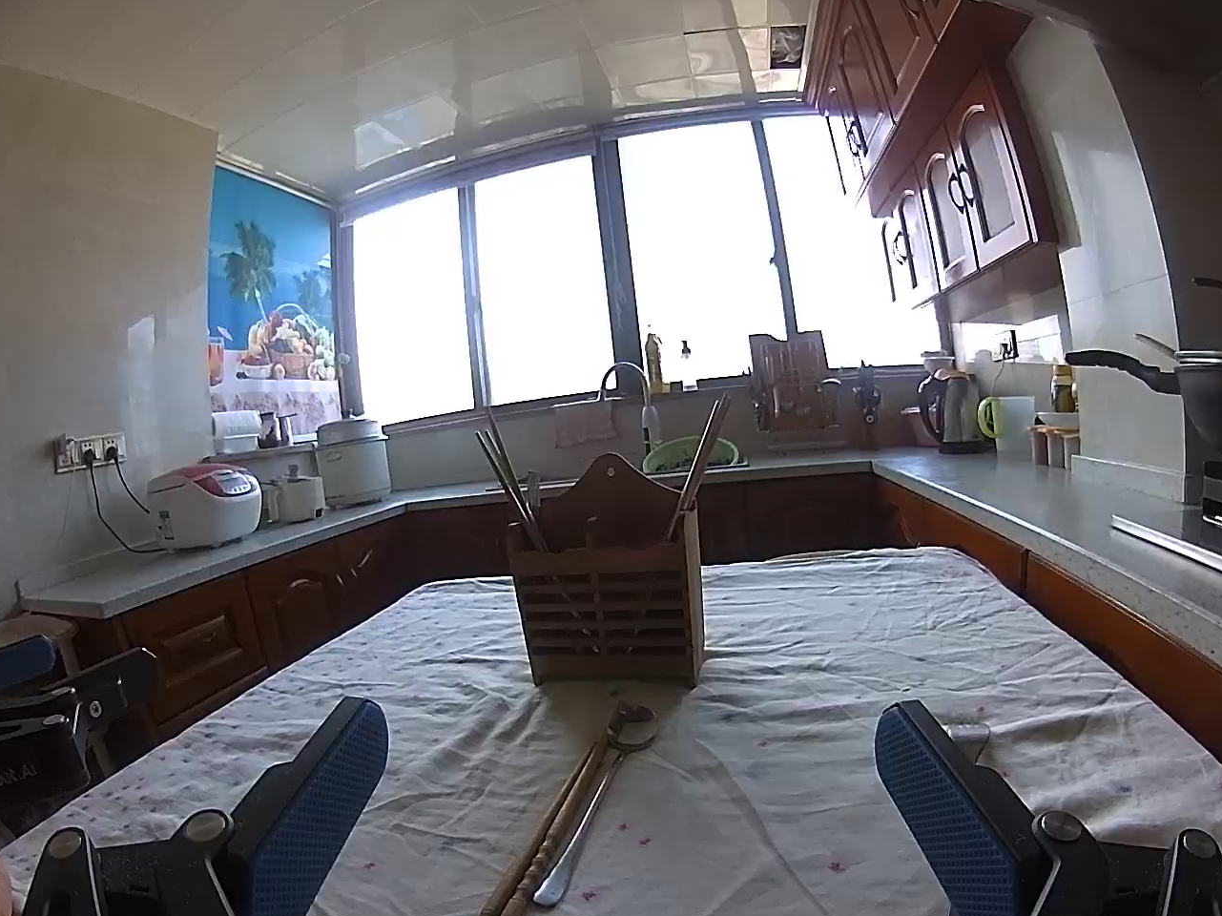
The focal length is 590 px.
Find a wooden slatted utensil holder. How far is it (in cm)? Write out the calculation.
Location: (611, 612)
Opposite edges: (601, 456), (609, 679)
Size in pixels = sqrt((609 - 601)**2 + (679 - 456)**2) = 223 px
Real size ~ 19.3 cm
Depth = focal length * real size / size in pixels = 590 * 19.3 / 223 = 51.1 cm
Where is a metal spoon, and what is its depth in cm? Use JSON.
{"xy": [557, 880], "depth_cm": 25.0}
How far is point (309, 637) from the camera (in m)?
1.339
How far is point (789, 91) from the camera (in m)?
1.879
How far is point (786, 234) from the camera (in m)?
2.137
